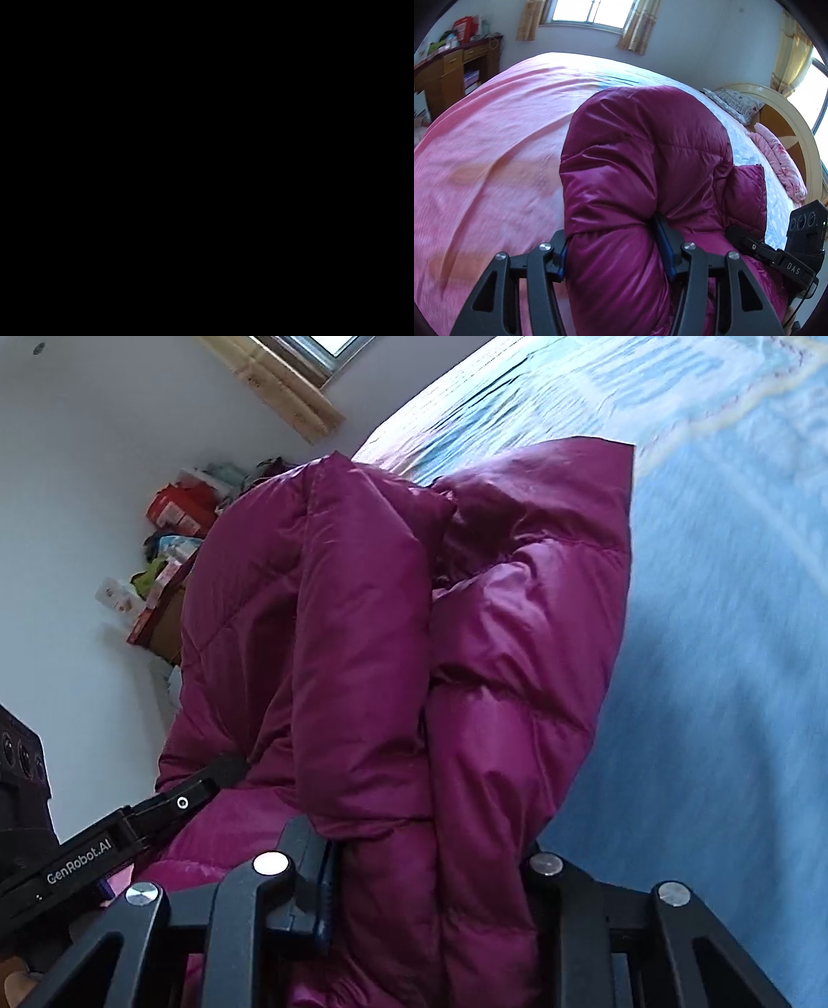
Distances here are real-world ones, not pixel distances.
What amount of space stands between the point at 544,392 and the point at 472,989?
1.437 ft

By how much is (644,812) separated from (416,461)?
501mm

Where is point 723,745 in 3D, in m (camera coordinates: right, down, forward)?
(0.085, 0.020, 0.096)

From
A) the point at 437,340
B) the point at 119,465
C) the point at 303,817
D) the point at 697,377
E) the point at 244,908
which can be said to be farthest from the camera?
the point at 119,465

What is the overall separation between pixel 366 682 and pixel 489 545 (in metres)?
0.053

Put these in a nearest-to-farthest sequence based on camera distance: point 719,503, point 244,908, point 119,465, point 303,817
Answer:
point 244,908 → point 303,817 → point 719,503 → point 119,465

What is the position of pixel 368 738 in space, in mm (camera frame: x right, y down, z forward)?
(-8, 12, 81)

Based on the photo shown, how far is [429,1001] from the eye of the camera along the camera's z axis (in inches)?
2.82

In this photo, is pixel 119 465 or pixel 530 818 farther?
pixel 119 465

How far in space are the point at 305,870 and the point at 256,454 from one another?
99.58 inches

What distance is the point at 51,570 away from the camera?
4.827 ft

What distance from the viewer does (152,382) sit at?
5.771 ft

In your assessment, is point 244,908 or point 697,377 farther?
point 697,377

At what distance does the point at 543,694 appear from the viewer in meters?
0.083

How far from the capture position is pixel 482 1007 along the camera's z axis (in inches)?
2.51

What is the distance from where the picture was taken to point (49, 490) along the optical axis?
4.927ft

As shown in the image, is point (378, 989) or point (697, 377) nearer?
point (378, 989)

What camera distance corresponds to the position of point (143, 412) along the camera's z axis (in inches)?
74.96

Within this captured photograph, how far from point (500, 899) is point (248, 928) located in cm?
4.4

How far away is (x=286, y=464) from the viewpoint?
213.2 cm

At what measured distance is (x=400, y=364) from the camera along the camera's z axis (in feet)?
5.489

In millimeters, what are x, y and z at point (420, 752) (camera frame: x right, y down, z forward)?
(1, 16, 86)

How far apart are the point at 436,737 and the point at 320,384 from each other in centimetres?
229.7
